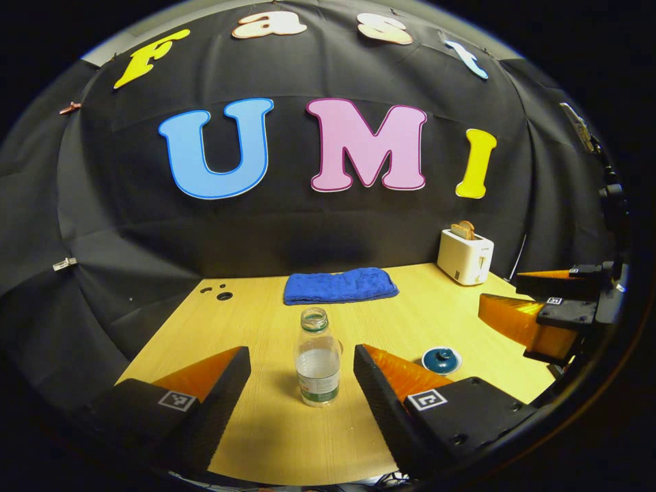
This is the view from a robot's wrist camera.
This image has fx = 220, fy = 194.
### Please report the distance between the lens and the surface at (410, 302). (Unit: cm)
56.9 cm.

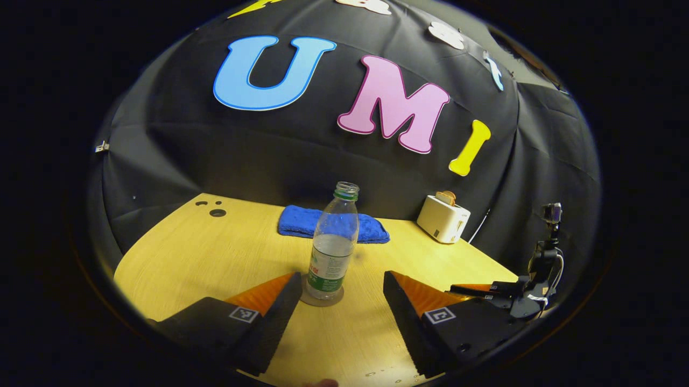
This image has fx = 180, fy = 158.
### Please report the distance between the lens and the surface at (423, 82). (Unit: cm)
40.3 cm.

